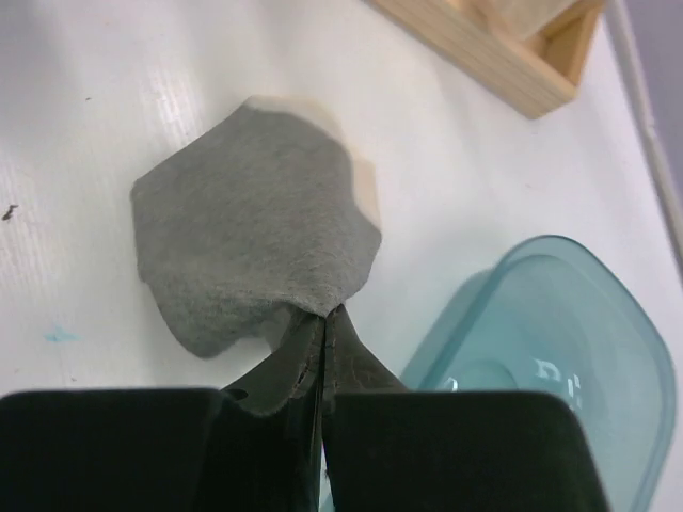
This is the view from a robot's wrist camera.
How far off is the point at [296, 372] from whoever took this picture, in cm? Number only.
9

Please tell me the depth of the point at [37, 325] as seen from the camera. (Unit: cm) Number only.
27

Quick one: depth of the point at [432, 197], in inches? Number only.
15

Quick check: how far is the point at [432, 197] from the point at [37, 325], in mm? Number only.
319

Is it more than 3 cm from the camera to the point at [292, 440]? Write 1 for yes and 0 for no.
1

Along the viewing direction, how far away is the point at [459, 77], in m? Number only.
0.41

